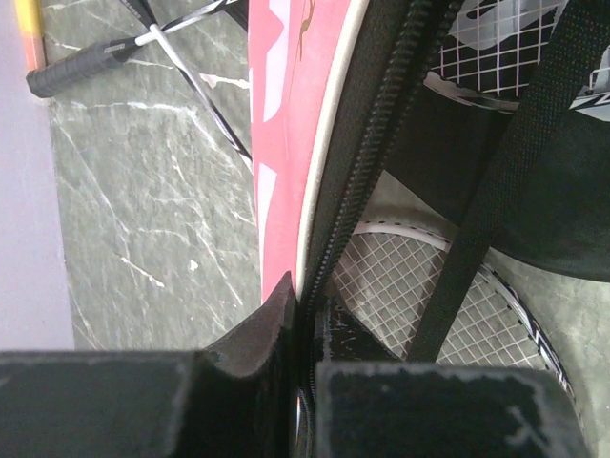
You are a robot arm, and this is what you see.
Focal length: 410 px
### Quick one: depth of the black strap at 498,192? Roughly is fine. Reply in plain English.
It's about 205 mm away.

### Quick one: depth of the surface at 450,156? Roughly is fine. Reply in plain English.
Roughly 224 mm.

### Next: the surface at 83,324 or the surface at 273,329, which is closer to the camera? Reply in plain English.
Closer: the surface at 273,329

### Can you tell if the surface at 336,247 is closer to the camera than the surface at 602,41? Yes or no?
yes

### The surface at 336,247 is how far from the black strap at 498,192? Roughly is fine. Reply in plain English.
It comes to 142 mm.

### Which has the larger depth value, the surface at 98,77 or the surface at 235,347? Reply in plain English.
the surface at 98,77

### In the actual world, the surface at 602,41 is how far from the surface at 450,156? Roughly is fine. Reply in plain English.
Best guess: 84 mm.

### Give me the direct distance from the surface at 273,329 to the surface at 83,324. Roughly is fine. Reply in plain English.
I get 617 mm.

